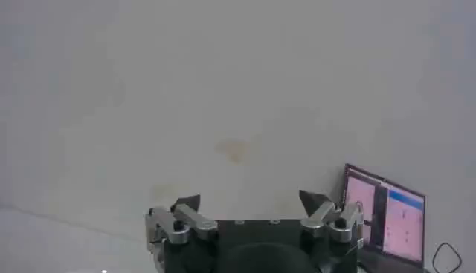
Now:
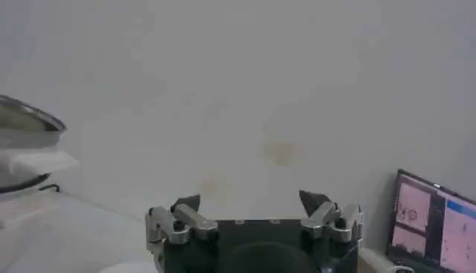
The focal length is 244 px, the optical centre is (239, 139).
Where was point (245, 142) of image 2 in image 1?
[197, 142]
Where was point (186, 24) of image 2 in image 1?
[132, 21]
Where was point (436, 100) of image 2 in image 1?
[377, 98]
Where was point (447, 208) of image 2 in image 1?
[389, 198]
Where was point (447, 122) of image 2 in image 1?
[387, 119]
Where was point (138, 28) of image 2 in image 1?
[79, 24]
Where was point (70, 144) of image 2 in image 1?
[0, 148]
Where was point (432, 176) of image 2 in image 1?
[376, 168]
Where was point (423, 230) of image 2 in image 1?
[369, 219]
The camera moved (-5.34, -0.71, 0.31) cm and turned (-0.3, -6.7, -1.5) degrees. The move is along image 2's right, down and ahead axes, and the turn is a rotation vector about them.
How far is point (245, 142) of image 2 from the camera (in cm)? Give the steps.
Match in image 1: (197, 142)
Lens distortion: small
With the camera's turn undone = (197, 142) rotated by (0.3, 6.7, 1.5) degrees = (226, 140)
Parallax in x = 226 - 245 = -19 px
Pixels from centre = 226 - 239 = -13 px
Depth = (focal length · move right - pixels from centre · move ahead) / parallax = (244 · (-5.34) - (-13) · 0.31) / (-19) = (-1302.96 - (-4.03)) / (-19) = -1298.93 / (-19) = 68.4 cm
